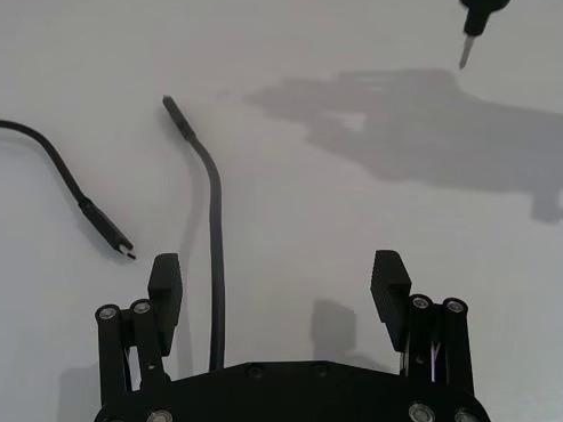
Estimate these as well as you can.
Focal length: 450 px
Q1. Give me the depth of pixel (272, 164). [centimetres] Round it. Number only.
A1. 25

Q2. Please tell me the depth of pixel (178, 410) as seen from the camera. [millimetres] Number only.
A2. 99

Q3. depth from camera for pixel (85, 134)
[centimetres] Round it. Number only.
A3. 27

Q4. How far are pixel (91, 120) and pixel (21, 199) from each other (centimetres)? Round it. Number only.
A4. 7

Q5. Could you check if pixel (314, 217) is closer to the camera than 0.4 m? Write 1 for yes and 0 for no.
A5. 1

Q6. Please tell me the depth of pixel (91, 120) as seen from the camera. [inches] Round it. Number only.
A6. 11

